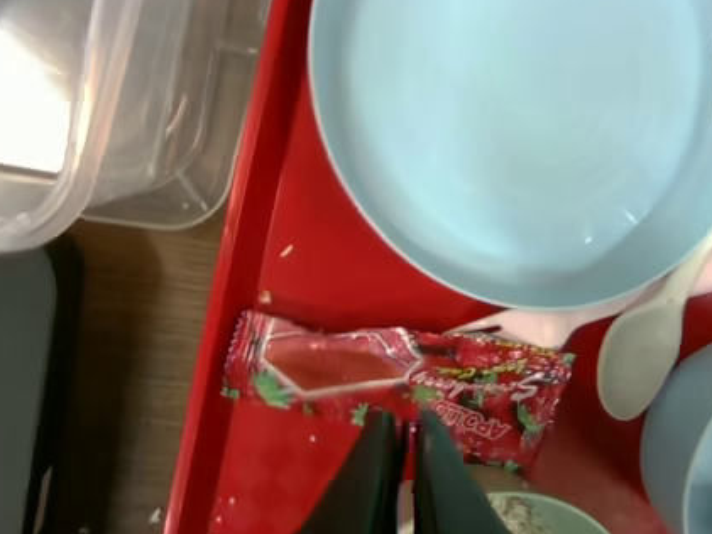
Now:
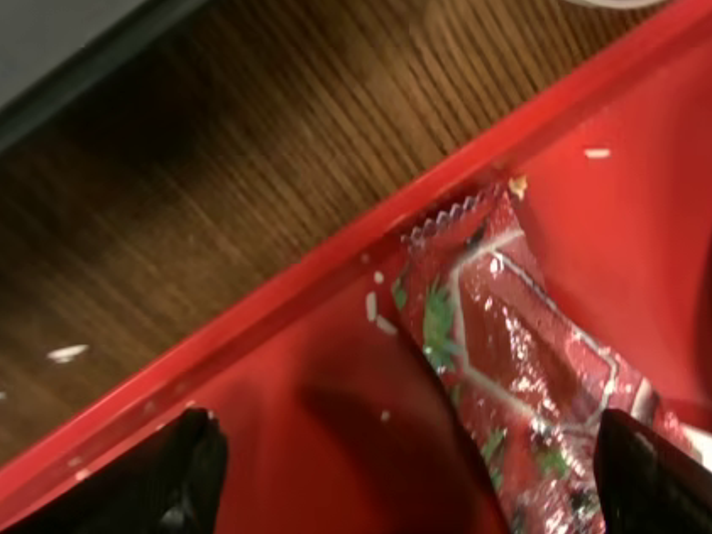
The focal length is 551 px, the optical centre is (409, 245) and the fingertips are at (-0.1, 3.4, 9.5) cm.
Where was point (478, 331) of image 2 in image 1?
[296, 374]
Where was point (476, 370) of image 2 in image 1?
[312, 391]
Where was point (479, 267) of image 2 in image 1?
[269, 348]
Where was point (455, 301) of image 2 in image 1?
[272, 370]
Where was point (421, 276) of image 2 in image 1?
[240, 375]
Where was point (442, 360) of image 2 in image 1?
[283, 401]
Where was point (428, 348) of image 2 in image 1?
[271, 401]
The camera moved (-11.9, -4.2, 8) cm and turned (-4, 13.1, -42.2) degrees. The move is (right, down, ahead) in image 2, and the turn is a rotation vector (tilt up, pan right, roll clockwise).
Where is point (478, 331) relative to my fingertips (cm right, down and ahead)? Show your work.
Same point in image 1: (296, 374)
Lens distortion: small
Corrected for the turn = (296, 374) rotated by (4, -13.1, 42.2) degrees = (118, 182)
Shift in x = 118 − 478 = -360 px
Pixels from centre = 118 − 409 = -291 px
Depth = (focal length × move right − pixels from centre × move ahead) / shift = (551 × (-11.9) − (-291) × 8) / (-360) = (-6556.9 − (-2328)) / (-360) = -4228.9 / (-360) = 11.7 cm
Right of the camera = (x − centre x) × depth / focal length = (478 − 409) × 11.7 / 551 = 1.5 cm
Down from the camera = (y − centre y) × depth / focal length = (331 − 245) × 11.7 / 551 = 1.8 cm
Offset = (right, down, depth) − fingertips = (1.5, 1.8, 11.7) − (-0.1, 3.4, 9.5) = (1.6, -1.6, 2.2) cm
Would the fingertips close on that exact spot? no
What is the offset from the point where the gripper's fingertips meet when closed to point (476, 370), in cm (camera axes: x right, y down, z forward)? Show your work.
Same point in image 1: (312, 391)
Lens distortion: small
Corrected for the turn = (312, 391) rotated by (4, -13.1, 42.2) degrees = (120, 208)
Shift in x = 120 − 476 = -356 px
Pixels from centre = 120 − 409 = -289 px
Depth = (focal length × move right − pixels from centre × move ahead) / shift = (551 × (-11.9) − (-289) × 8) / (-356) = (-6556.9 − (-2312)) / (-356) = -4244.9 / (-356) = 11.9 cm
Right of the camera = (x − centre x) × depth / focal length = (476 − 409) × 11.9 / 551 = 1.4 cm
Down from the camera = (y − centre y) × depth / focal length = (370 − 245) × 11.9 / 551 = 2.7 cm
Offset = (right, down, depth) − fingertips = (1.4, 2.7, 11.9) − (-0.1, 3.4, 9.5) = (1.5, -0.7, 2.4) cm
Would the fingertips close on that exact spot? no
